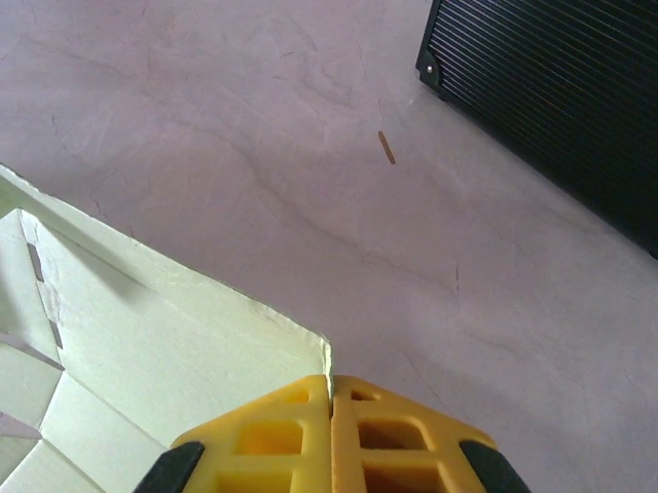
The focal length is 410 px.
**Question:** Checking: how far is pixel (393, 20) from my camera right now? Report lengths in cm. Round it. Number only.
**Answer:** 47

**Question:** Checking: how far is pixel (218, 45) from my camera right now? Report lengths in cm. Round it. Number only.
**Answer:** 42

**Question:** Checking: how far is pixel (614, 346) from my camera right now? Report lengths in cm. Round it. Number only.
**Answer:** 27

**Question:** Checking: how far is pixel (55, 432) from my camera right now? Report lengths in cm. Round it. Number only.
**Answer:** 22

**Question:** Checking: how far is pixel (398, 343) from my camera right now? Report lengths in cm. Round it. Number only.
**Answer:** 26

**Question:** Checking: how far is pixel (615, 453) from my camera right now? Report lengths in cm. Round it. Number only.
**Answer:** 23

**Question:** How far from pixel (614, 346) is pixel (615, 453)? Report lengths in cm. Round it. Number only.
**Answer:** 7

